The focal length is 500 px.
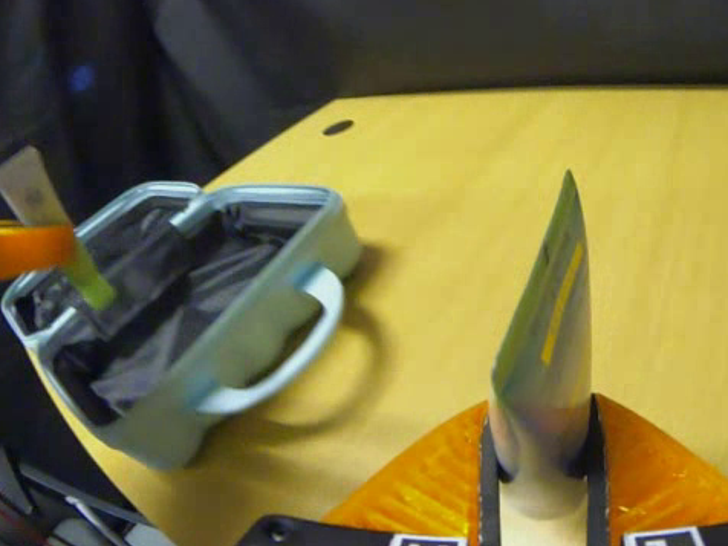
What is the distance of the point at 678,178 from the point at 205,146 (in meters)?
0.996

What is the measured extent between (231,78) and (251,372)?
858 mm

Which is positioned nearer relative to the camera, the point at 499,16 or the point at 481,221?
the point at 481,221

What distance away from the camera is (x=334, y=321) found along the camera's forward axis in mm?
344

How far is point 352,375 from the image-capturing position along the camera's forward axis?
0.372 m

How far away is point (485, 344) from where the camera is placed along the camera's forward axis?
1.124 ft

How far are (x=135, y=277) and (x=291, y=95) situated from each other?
0.599 metres

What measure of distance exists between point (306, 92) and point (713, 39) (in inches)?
28.92

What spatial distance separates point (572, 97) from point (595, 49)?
0.086 metres

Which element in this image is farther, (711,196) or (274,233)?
(274,233)

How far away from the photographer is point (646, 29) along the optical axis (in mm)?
486

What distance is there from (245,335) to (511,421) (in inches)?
11.43

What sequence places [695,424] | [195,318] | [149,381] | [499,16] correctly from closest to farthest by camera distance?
[695,424]
[149,381]
[195,318]
[499,16]

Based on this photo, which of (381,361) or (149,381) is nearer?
(381,361)

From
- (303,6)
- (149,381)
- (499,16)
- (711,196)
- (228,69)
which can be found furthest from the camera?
(228,69)

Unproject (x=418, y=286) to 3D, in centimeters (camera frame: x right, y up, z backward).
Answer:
(4.6, -1.3, -42.0)

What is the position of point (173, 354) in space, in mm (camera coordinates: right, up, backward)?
(-195, -95, -457)

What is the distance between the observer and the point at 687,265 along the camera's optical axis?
1.018 feet

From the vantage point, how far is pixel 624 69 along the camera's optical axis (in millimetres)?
547

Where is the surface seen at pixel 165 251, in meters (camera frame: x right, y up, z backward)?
(-0.231, 0.017, -0.530)

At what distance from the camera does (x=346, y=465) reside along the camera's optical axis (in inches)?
12.19

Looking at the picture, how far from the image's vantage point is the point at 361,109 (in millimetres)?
825

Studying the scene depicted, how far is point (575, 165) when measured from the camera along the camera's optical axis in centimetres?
46.7
